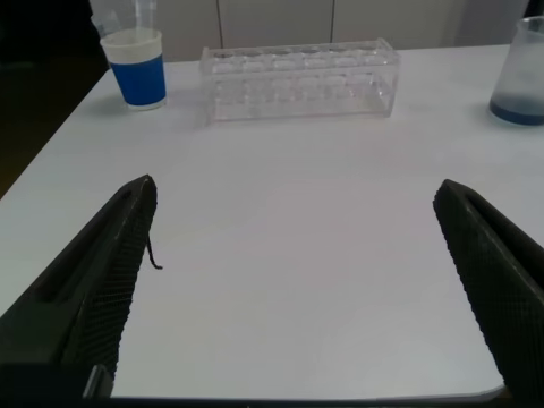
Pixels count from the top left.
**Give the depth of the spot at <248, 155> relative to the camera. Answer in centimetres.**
41.2 cm.

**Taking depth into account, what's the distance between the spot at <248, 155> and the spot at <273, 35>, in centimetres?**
105.2 cm.

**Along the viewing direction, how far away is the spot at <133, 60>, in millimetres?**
457 mm.

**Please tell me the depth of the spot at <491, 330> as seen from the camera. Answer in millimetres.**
89 mm.

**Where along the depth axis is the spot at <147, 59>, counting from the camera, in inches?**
18.2 in.

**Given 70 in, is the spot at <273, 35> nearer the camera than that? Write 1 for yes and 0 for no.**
1

